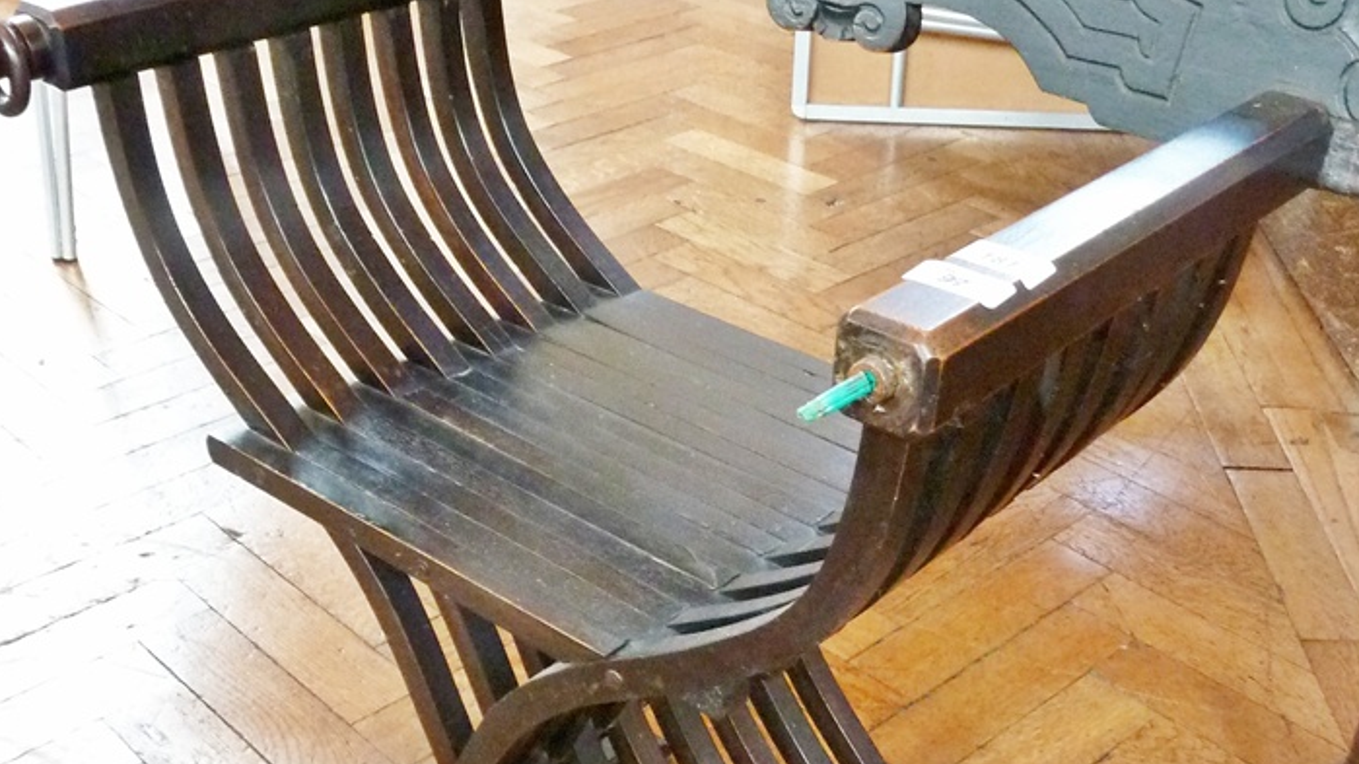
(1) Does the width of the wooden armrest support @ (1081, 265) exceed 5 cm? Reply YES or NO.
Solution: YES
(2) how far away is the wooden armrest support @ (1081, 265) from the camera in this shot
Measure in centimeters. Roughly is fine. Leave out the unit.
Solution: 139
